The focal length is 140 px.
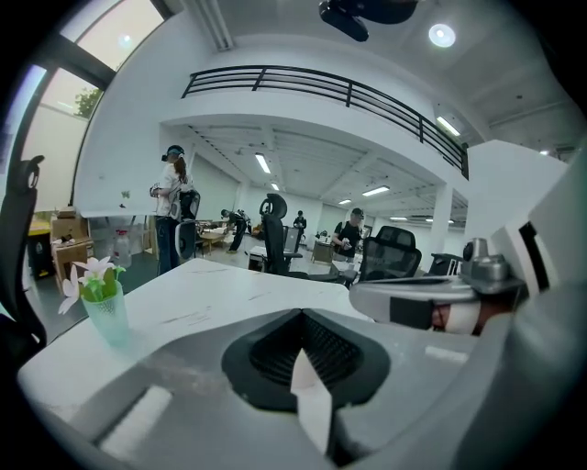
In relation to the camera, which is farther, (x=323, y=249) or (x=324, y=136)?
(x=323, y=249)

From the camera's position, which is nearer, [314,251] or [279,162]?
[279,162]

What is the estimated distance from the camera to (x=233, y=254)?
342.7cm

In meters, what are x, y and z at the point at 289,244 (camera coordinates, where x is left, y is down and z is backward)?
(0.224, 0.227, -4.352)

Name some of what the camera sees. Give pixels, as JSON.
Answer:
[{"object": "flower pot", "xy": [105, 304]}]

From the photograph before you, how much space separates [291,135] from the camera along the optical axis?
7.322ft

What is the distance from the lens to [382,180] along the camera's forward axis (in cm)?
311.7

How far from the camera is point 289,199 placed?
4.94 m

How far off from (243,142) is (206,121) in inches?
44.12

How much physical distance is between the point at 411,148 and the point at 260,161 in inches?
119.35

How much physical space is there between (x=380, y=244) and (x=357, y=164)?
2.31 meters

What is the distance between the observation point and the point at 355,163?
269.7 centimetres

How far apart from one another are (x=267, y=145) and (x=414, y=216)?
16.982 feet

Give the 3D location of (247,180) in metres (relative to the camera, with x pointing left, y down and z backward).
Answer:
(1.801, -2.092, -4.698)

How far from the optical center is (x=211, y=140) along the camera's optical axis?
8.824 ft

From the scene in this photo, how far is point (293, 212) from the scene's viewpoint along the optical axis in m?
5.02

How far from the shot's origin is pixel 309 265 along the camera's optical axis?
4044 mm

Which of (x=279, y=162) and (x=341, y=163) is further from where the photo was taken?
(x=279, y=162)
